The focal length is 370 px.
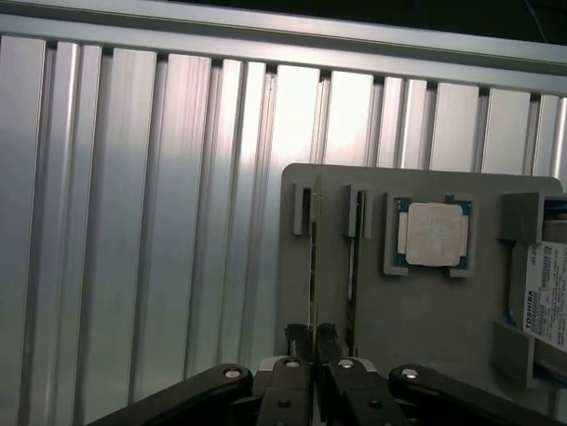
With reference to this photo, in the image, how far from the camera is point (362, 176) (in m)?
0.264

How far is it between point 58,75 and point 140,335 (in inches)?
7.84

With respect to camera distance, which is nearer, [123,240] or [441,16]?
[123,240]

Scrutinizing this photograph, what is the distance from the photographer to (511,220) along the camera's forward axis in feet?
0.827

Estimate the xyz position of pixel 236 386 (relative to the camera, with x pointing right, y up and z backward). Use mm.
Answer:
(-12, -45, -95)

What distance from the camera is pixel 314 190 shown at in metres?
0.244

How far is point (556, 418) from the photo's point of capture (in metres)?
0.276

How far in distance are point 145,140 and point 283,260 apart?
0.133 meters

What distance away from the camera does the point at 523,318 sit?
0.241 metres

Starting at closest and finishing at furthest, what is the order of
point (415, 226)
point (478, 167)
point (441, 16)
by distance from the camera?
point (415, 226), point (478, 167), point (441, 16)

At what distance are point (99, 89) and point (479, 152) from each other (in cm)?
28.6

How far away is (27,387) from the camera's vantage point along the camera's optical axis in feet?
0.873

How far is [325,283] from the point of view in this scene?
26.2 centimetres

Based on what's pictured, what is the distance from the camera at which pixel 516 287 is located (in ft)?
0.824

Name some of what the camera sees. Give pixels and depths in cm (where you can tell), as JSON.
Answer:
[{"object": "grey tray", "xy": [408, 338], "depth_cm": 26.3}, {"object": "ram", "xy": [314, 273]}]

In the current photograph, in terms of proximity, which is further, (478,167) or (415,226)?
(478,167)

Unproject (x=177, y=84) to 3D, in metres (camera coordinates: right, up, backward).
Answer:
(-0.078, 0.094, -0.270)

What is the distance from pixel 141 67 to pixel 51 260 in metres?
0.156
